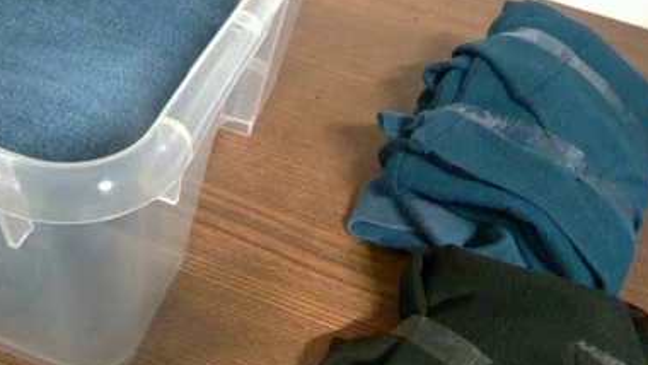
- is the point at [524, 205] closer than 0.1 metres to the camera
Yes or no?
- no
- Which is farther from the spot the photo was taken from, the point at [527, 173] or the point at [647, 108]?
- the point at [647, 108]
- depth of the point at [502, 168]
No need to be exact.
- about 0.27 metres
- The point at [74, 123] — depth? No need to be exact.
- about 0.22 metres
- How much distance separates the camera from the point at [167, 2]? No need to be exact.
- about 0.29 metres
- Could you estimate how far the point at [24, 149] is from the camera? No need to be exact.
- about 0.20 metres
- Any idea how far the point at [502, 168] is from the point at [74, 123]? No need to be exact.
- about 0.20 metres
